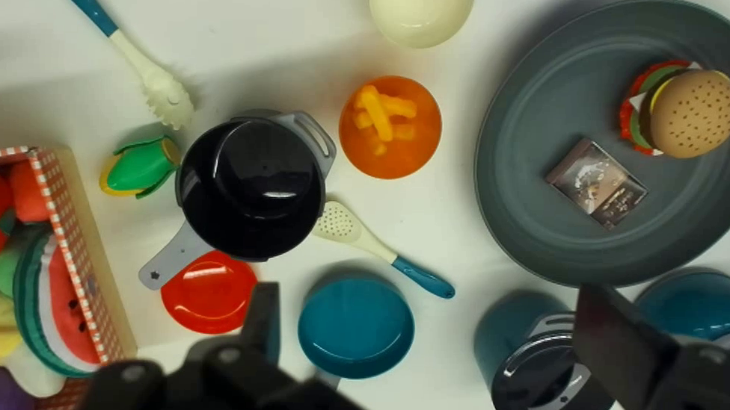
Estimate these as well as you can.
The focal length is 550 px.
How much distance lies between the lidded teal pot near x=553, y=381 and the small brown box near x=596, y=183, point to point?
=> Approx. 0.180 m.
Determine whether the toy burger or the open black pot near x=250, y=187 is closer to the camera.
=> The toy burger.
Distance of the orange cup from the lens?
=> Approx. 0.423 m.
